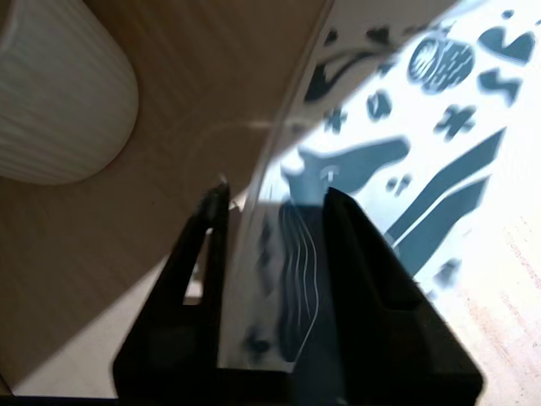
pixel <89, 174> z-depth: 7.4 inches
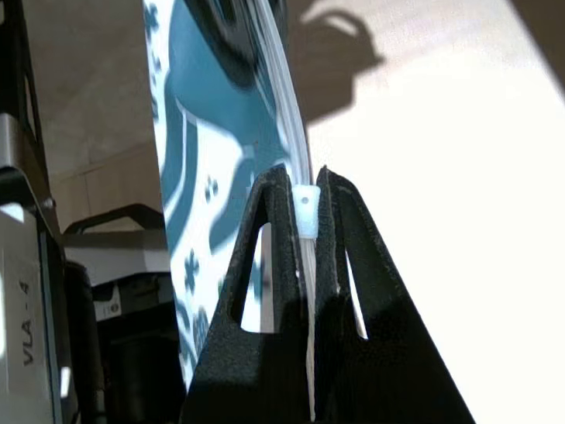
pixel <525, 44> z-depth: 10.3 inches
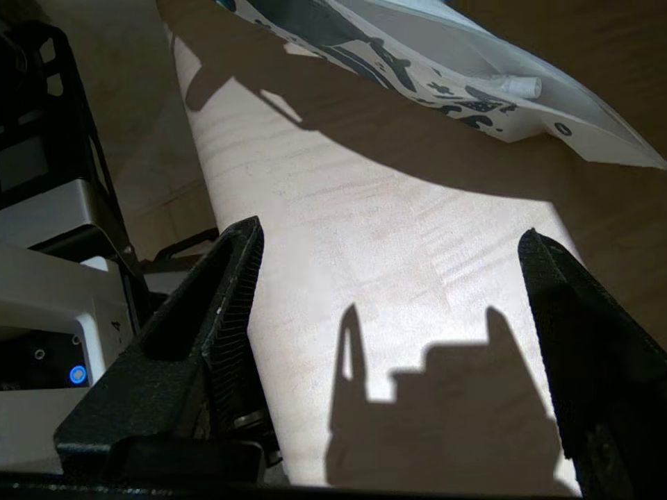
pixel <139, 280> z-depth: 18.6 inches
